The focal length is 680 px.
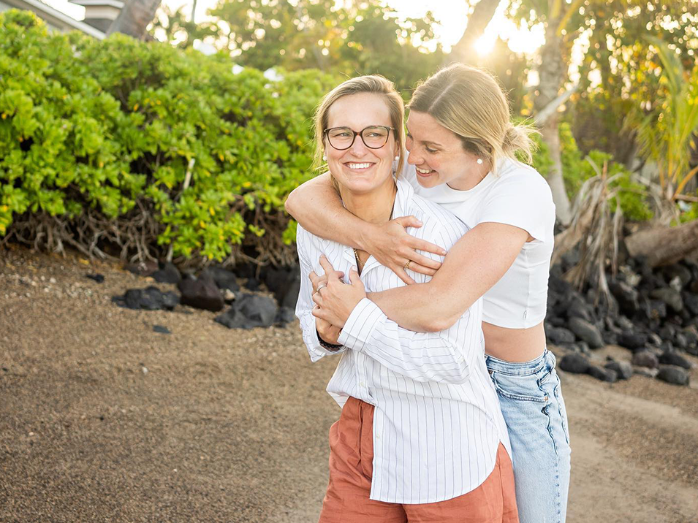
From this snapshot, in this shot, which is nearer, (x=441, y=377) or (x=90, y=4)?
(x=441, y=377)

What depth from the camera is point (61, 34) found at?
622cm

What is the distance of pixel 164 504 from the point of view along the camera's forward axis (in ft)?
11.0

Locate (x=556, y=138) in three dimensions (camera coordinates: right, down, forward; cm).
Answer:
(365, -217, 1196)

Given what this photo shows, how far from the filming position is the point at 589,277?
952 centimetres

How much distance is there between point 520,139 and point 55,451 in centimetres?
287

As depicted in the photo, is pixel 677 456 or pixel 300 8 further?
pixel 300 8

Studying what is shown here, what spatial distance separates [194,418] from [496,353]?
8.38 feet

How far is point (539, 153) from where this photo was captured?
34.6 ft

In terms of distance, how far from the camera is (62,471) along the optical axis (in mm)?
3424

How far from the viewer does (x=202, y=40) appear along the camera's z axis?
28.1 m

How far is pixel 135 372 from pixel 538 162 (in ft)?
24.8

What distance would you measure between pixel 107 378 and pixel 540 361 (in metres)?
3.19

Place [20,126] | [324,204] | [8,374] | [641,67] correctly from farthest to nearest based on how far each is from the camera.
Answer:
[641,67] > [20,126] > [8,374] > [324,204]

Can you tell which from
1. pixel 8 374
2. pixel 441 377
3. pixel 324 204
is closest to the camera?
pixel 441 377

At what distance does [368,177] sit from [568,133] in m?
12.8

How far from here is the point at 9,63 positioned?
527cm

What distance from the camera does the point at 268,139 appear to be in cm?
654

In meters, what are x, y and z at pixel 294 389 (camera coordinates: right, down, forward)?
(-0.41, 0.96, 5.09)

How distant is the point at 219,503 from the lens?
3.45 m

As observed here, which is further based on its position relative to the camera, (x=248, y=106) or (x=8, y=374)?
(x=248, y=106)

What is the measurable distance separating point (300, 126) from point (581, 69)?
11.9 metres

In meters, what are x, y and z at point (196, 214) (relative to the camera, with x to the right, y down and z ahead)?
(-1.33, -0.41, 5.93)
